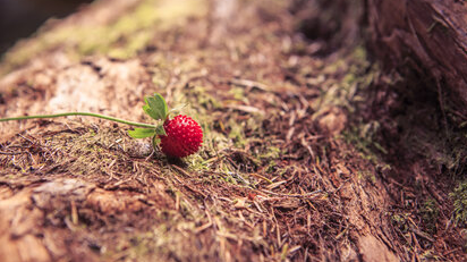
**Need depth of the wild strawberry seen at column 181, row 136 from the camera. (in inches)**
It's 4 inches away.

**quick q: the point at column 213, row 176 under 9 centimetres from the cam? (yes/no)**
No

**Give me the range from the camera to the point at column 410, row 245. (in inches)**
Around 4 inches.

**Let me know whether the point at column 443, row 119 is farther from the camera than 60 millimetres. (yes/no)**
Yes

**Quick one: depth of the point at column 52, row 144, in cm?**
12 centimetres, roughly.

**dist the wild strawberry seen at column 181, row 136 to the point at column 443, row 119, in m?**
About 0.08 metres apart.

